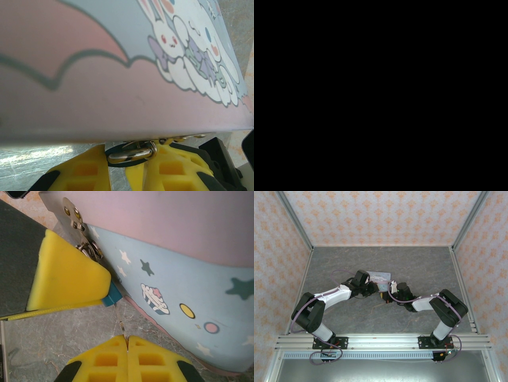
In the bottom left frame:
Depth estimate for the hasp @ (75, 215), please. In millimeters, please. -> 84 mm.
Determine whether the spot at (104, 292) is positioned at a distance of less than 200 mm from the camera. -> Yes.
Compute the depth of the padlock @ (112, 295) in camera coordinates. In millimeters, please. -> 89 mm.
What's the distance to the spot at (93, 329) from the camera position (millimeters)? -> 205 mm.
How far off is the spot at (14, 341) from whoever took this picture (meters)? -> 0.354 m.
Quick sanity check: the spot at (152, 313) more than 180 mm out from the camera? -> No.
